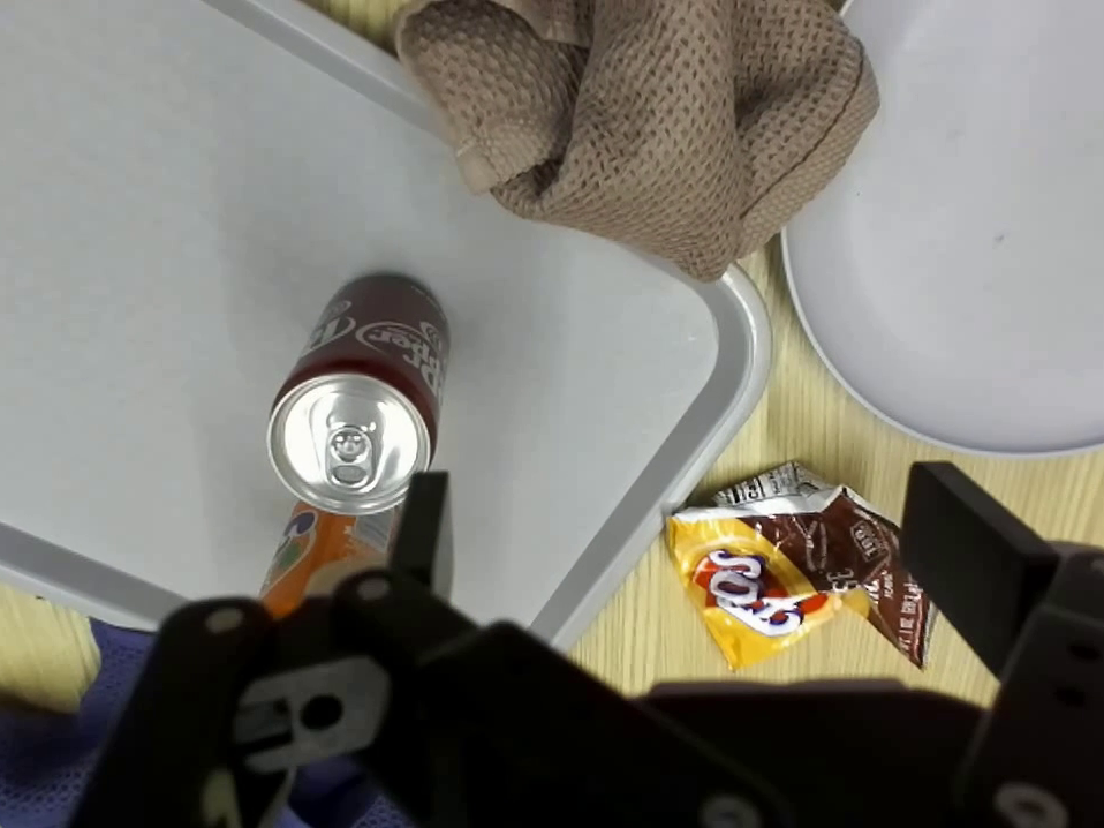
### Not the length, the width: how wide is the Dr Pepper can? Reply in plain English.
The Dr Pepper can is approximately 49 mm in width.

### I'd like the distance from the camera to the brown cloth. Reply in plain English.
The depth of the brown cloth is 259 mm.

### I want to know how far the Dr Pepper can is from the camera. Reply in plain English.
Looking through the camera, the Dr Pepper can is about 269 mm away.

